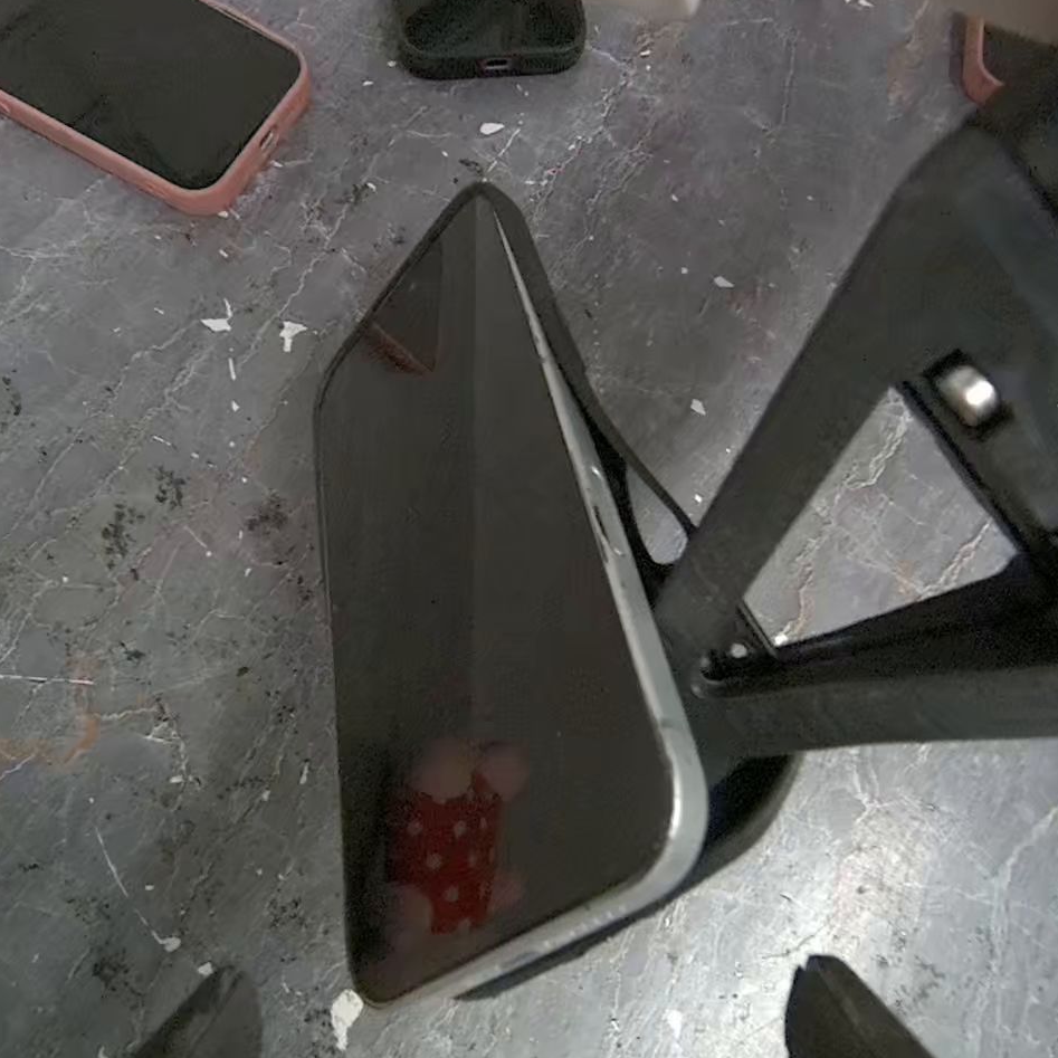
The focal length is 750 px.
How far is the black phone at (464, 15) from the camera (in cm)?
29.7
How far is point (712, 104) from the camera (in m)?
0.301
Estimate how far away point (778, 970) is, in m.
0.214
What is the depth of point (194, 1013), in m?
0.082
